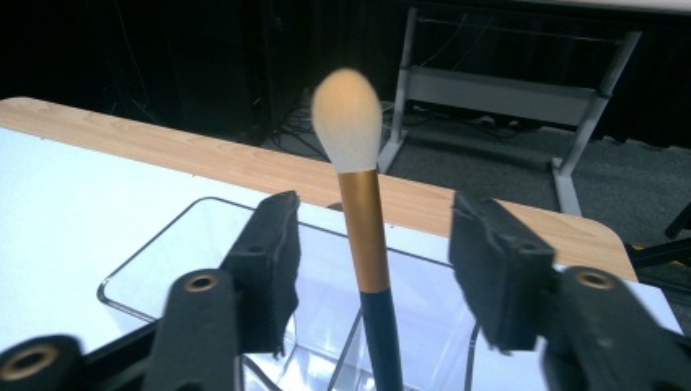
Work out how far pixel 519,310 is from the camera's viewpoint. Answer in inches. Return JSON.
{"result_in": 2.8}
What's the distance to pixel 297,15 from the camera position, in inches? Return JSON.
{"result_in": 64.1}
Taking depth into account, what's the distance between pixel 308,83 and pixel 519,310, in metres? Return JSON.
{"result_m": 2.106}
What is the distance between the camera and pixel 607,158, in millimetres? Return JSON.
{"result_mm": 1725}
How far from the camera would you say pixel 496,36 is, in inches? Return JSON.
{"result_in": 61.0}
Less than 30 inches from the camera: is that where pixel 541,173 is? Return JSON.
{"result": false}
